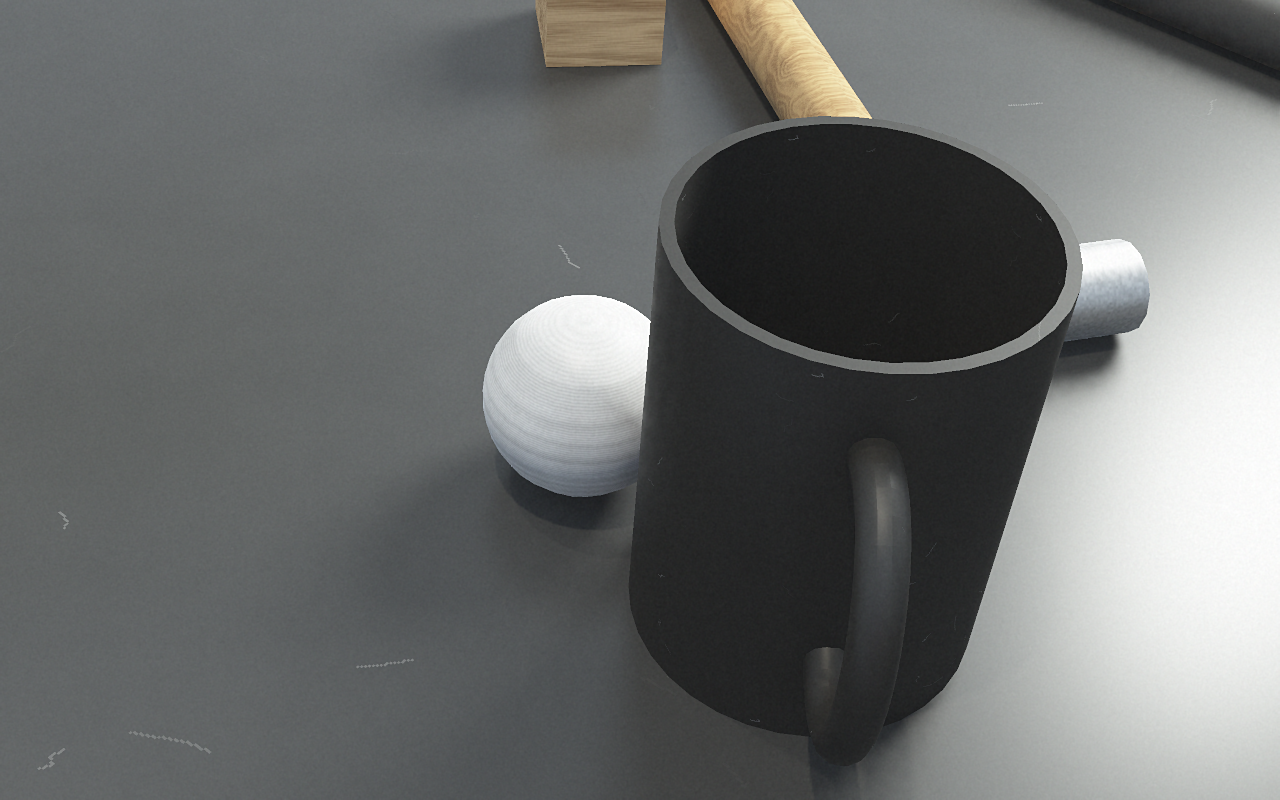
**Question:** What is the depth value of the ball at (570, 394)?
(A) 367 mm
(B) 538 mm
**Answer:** A

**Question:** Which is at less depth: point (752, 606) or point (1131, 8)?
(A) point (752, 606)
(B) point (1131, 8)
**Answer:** A

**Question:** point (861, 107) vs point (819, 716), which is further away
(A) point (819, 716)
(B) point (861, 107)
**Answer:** B

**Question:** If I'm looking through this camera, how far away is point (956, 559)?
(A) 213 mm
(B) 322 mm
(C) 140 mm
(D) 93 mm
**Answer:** B

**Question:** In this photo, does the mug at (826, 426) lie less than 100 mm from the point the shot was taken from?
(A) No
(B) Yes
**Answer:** A

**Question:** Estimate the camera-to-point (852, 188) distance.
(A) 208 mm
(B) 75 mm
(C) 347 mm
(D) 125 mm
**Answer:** C

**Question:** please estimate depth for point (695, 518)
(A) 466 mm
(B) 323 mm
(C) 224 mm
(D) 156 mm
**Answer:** B

